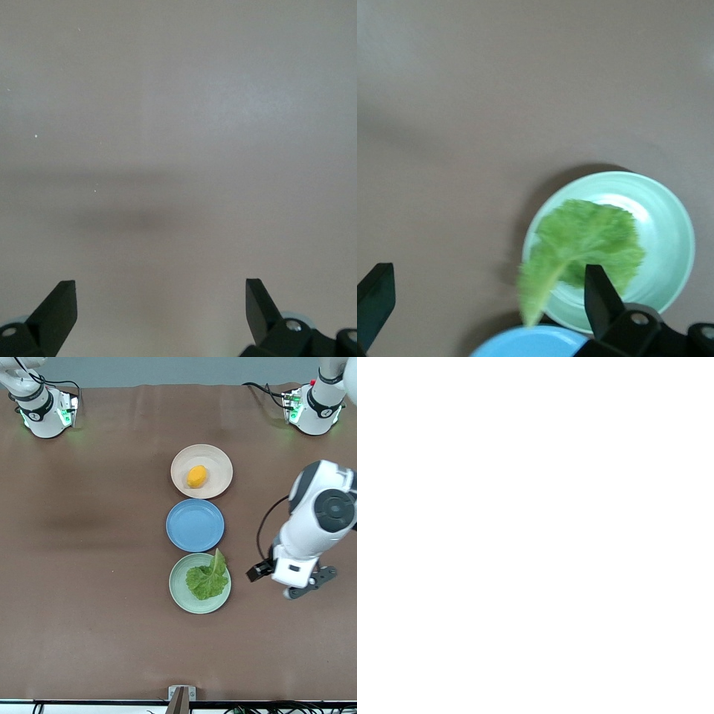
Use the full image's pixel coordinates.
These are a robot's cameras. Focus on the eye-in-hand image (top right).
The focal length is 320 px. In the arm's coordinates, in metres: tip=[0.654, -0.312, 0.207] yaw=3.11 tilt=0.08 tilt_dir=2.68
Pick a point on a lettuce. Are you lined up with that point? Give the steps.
Lettuce: pixel (585, 244)
Going straight down, the gripper lands at: (487, 191)
Gap right in the image: about 0.111 m
Gap up in the image: about -0.063 m
Image right, in the arm's axes = (cos(yaw), sin(yaw)) = (cos(3.11), sin(3.11)) = (-1.000, 0.032)
Image up, in the arm's axes = (-sin(yaw), cos(yaw)) = (-0.032, -1.000)
Move = gap right * image right + gap up * image up = 0.111 * (-1.000, 0.032) + (-0.063) * (-0.032, -1.000) = (-0.109, 0.067) m
Goal = tip + move = (0.654, -0.312) + (-0.109, 0.067) = (0.545, -0.245) m
Distance to move = sqrt((-0.109)^2 + 0.067^2) = 0.128 m
Lined up (within 0.02 m)? 0.128 >= 0.02, so no
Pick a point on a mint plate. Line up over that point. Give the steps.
Mint plate: pixel (666, 231)
Going straight down, the gripper lands at: (487, 191)
Gap right in the image: about 0.209 m
Gap up in the image: about -0.051 m
Image right, in the arm's axes = (cos(yaw), sin(yaw)) = (cos(3.11), sin(3.11)) = (-1.000, 0.032)
Image up, in the arm's axes = (-sin(yaw), cos(yaw)) = (-0.032, -1.000)
Move = gap right * image right + gap up * image up = 0.209 * (-1.000, 0.032) + (-0.051) * (-0.032, -1.000) = (-0.207, 0.058) m
Goal = tip + move = (0.654, -0.312) + (-0.207, 0.058) = (0.447, -0.254) m
Distance to move = sqrt((-0.207)^2 + 0.058^2) = 0.215 m
Lined up before moving (within 0.02 m)? 0.215 >= 0.02, so no
